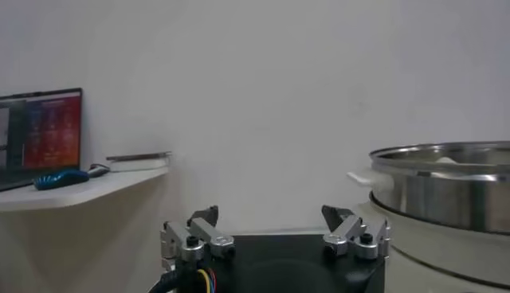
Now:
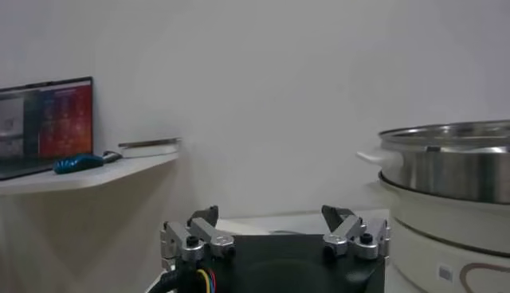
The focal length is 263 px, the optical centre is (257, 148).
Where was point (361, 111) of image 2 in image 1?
[353, 128]
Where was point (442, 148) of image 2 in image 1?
[433, 173]
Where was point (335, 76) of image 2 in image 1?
[328, 92]
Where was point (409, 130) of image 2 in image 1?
[400, 150]
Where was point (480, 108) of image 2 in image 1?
[470, 127]
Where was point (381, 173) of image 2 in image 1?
[372, 193]
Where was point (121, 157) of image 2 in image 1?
[108, 171]
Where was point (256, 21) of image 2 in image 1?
[250, 37]
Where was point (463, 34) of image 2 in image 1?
[452, 54]
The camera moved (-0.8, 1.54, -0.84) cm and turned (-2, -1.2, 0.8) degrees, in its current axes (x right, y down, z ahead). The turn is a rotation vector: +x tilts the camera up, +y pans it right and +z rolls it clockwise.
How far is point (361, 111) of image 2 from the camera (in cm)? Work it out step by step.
Same point in image 1: (353, 128)
Lens distortion: small
Corrected for the turn = (353, 128) rotated by (2, 1.2, -0.8) degrees = (359, 117)
Disparity in y = 117 - 111 = 6 px, too small to triangulate
Depth ≈ 68.4 cm
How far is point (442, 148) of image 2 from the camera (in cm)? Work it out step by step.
Same point in image 1: (433, 173)
Lens distortion: small
Corrected for the turn = (433, 173) rotated by (2, 1.2, -0.8) degrees = (441, 162)
Disparity in y = 162 - 148 = 14 px
Pixels from centre = 162 - 148 = 14 px
Depth = (focal length * move down - pixels from centre * move ahead) / disparity = (263 * 1.54 - 14 * (-0.84)) / 14 = (405.02 - (-11.76)) / 14 = 416.78 / 14 = 29.8 cm
